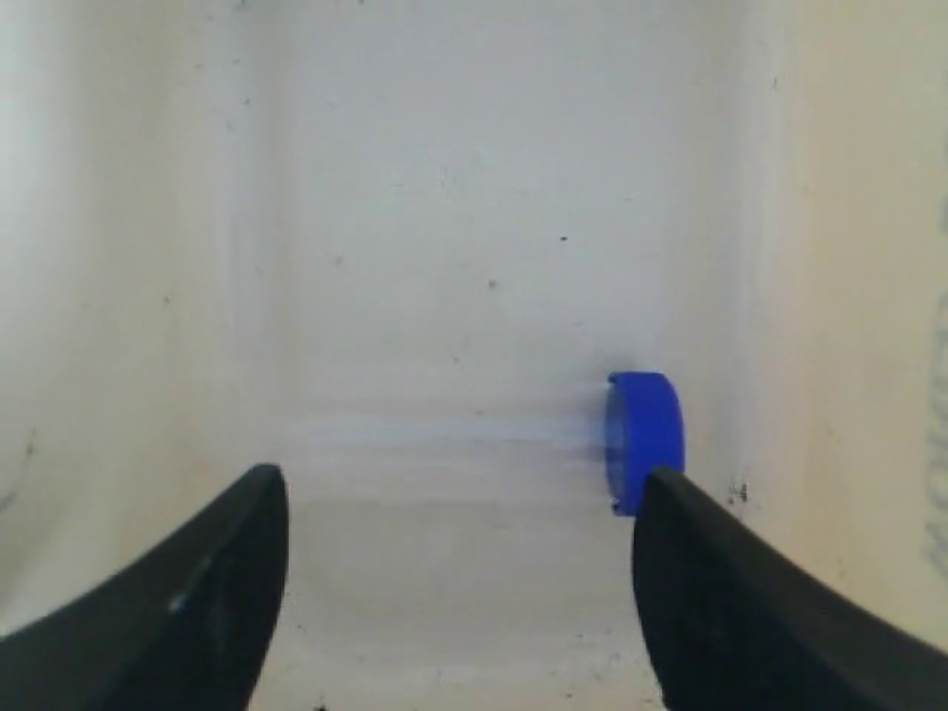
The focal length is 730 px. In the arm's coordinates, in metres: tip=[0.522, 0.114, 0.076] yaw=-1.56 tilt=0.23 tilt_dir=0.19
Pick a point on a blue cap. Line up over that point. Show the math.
Blue cap: pixel (643, 414)
Spot straight below the gripper: (476, 413)
Error right in the image ≈ 0.038 m
Error up in the image ≈ 0.007 m
Image right, in the arm's axes = (cos(yaw), sin(yaw)) = (cos(-1.56), sin(-1.56)) = (0.011, -1.000)
Image up, in the arm's axes = (-sin(yaw), cos(yaw)) = (1.000, 0.011)
Move = error right × image right + error up × image up = 0.038 × (0.011, -1.000) + 0.007 × (1.000, 0.011) = (0.007, -0.038) m
Target = tip + move = (0.522, 0.114) + (0.007, -0.038) = (0.529, 0.076) m
Distance to move = √(0.007² + (-0.038)²) = 0.039 m
Lined up before the move (within 0.02 m)? 0.039 ≥ 0.02, so no
